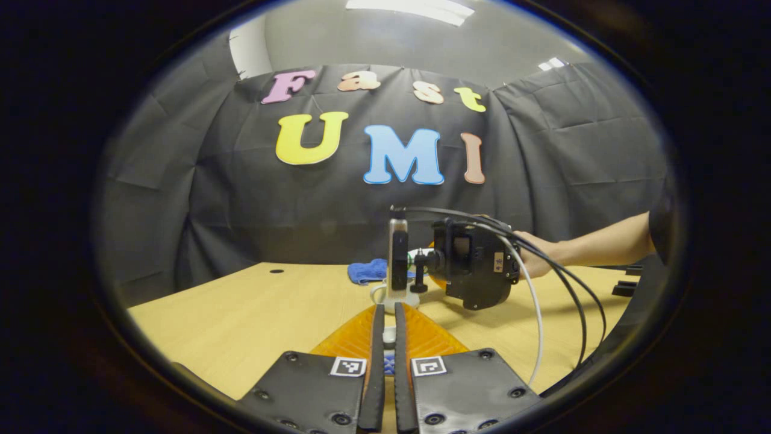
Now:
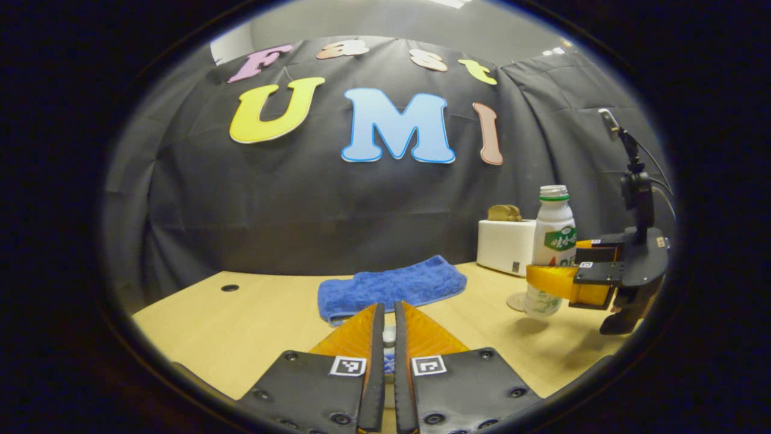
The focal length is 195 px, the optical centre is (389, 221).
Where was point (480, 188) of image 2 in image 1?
[464, 202]
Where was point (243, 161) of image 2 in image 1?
[289, 177]
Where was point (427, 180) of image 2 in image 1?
[423, 197]
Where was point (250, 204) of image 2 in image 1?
[294, 210]
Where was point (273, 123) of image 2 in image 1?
[313, 150]
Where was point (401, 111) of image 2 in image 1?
[405, 145]
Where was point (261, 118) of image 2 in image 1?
[302, 144]
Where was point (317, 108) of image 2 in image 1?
[345, 140]
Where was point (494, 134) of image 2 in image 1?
[478, 158]
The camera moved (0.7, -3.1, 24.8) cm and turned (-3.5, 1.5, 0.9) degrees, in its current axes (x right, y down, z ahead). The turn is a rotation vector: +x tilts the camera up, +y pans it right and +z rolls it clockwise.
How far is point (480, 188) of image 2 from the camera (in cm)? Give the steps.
Match in image 1: (464, 202)
Lens distortion: too large to triangulate
Depth ≈ 61.6 cm
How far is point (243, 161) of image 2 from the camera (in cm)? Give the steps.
Match in image 1: (289, 177)
Lens distortion: too large to triangulate
Depth ≈ 44.4 cm
